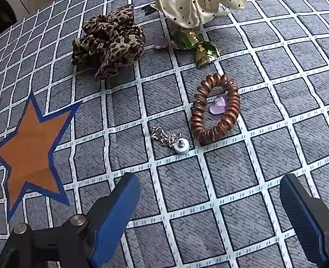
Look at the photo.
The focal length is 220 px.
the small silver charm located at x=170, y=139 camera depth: 18.3cm
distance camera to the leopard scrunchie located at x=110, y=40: 20.5cm
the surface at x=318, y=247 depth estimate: 5.6cm
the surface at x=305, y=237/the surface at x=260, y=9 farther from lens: the surface at x=260, y=9
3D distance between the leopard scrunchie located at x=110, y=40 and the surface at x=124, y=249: 19.2cm
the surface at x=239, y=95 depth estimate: 17.8cm
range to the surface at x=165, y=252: 15.4cm
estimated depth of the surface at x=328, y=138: 15.0cm
